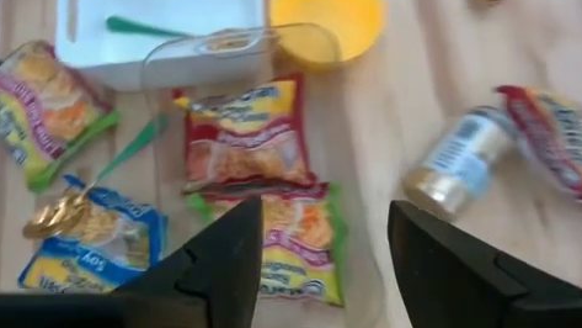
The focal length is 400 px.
Say whether the spot at x=314, y=148 sits closer to the lens than the spot at x=503, y=279 does. no
How far from the camera would you say the spot at x=303, y=292 is? [inches] Tell me briefly. 14.0 inches or so.
Which has the larger distance to the camera, the spot at x=402, y=178 or the spot at x=239, y=33? Tell me briefly. Looks like the spot at x=402, y=178.
If I'm looking through this camera, how far away is the spot at x=366, y=297? [inches] Tell me briefly. Maybe 15.6 inches.
How much distance separates the camera from the spot at x=60, y=135? [inches] Tell me briefly. 15.5 inches.
In three-dimensional space, how far apart are the spot at x=60, y=135 and the spot at x=314, y=148? [inches] Tell me briefly. The distance is about 10.1 inches.
